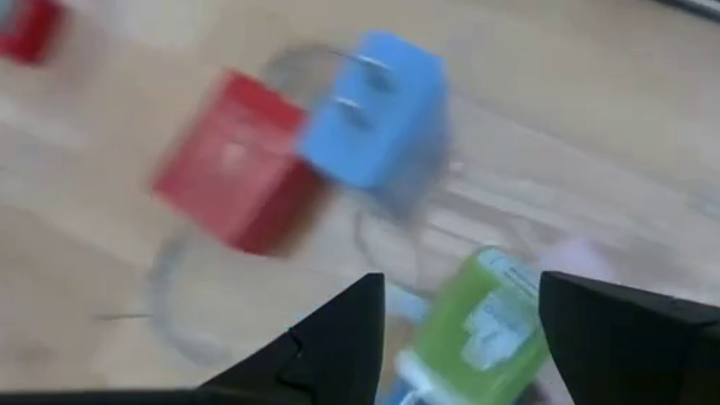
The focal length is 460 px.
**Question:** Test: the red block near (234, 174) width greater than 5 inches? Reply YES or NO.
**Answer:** NO.

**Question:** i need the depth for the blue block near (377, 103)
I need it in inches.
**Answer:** Close to 5.4 inches.

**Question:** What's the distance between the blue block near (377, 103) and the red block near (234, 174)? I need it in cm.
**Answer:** About 5.9 centimeters, straight-line.

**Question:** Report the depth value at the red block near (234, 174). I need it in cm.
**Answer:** That's 15.9 centimeters.

